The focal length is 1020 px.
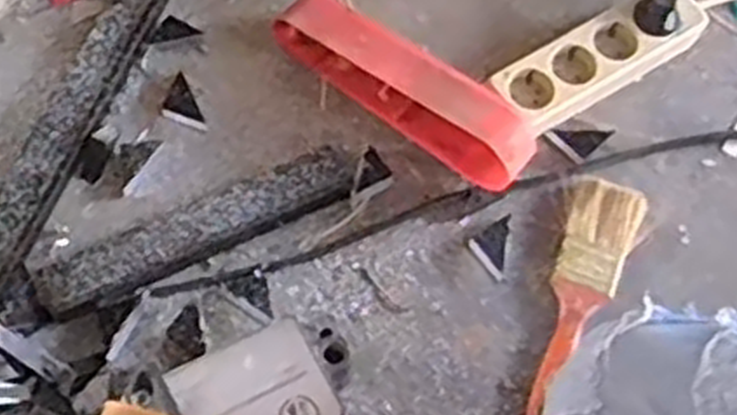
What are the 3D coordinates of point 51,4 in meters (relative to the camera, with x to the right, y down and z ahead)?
(-0.280, -0.180, 0.880)

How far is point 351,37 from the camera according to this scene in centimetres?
82.9

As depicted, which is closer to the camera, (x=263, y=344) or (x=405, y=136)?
(x=263, y=344)

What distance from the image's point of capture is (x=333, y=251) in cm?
81.5

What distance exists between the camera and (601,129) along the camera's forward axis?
2.840 ft

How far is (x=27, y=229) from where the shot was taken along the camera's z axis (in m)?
0.78

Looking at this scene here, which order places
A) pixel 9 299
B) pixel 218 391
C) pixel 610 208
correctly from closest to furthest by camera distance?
1. pixel 218 391
2. pixel 9 299
3. pixel 610 208

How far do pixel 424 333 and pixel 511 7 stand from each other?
31.2 centimetres

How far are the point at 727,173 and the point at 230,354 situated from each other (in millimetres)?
439

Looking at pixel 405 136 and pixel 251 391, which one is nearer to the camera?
pixel 251 391

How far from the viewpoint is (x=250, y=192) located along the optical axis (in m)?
0.81

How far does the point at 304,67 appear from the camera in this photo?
2.880 feet

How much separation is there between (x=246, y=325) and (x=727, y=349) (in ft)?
1.12

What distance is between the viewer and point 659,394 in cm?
61.1

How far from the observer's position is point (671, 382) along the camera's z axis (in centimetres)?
61.2

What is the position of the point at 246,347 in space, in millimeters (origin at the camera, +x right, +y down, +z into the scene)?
(-84, 96, 696)

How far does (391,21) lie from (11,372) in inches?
17.25

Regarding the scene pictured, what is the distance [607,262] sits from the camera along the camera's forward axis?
2.666ft

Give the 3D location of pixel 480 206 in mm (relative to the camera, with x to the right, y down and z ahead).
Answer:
(89, -1, 829)

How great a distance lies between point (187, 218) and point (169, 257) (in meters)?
0.03

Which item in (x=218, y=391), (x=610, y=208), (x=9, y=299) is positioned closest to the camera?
(x=218, y=391)

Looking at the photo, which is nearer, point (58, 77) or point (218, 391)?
point (218, 391)

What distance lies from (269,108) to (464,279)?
21.9 cm
